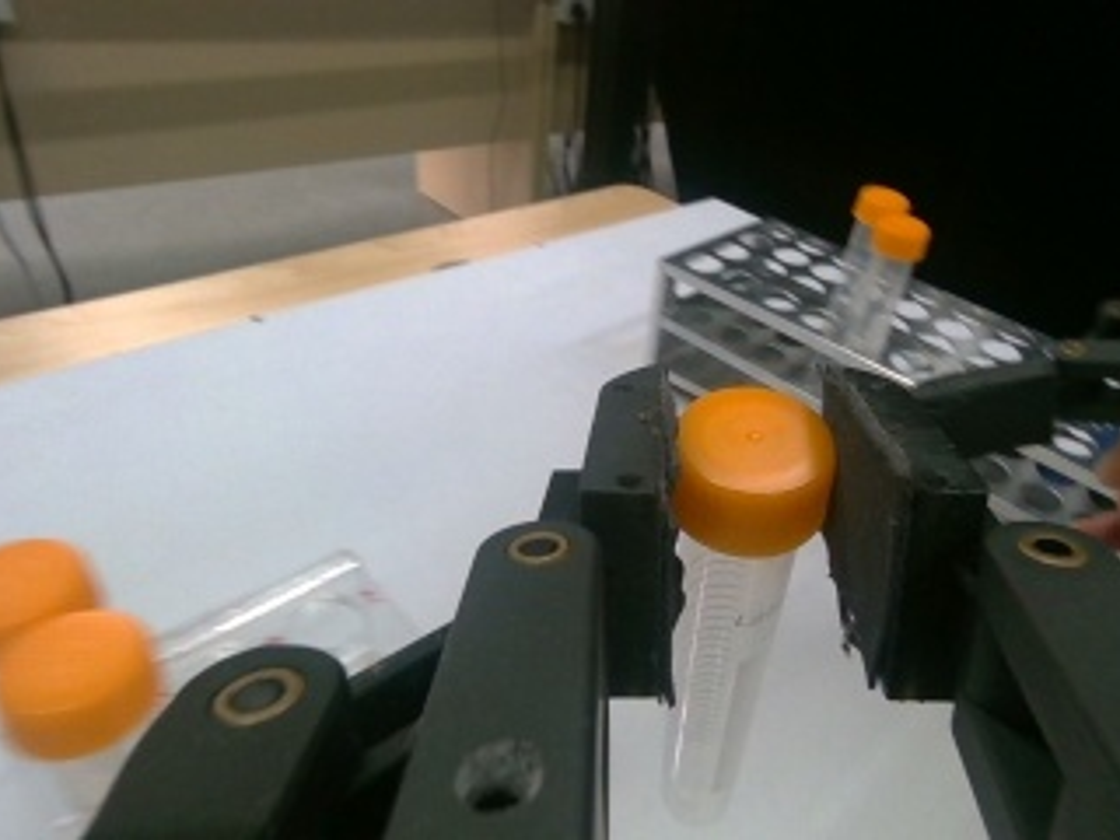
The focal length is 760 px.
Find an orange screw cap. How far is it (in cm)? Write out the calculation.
Position in the image: (71, 673)
Opposite edges: (54, 622), (101, 747)
Size in the image = √((101 - 54)² + (747 - 622)²) = 134 px
True size ≈ 2.2 cm
Depth = focal length × true size / size in the image = 760 × 2.2 / 134 = 12.5 cm
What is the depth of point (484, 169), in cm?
180.5
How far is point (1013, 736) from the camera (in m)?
0.07
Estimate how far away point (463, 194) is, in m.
2.04
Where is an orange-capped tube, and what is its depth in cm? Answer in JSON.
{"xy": [754, 484], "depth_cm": 9.2}
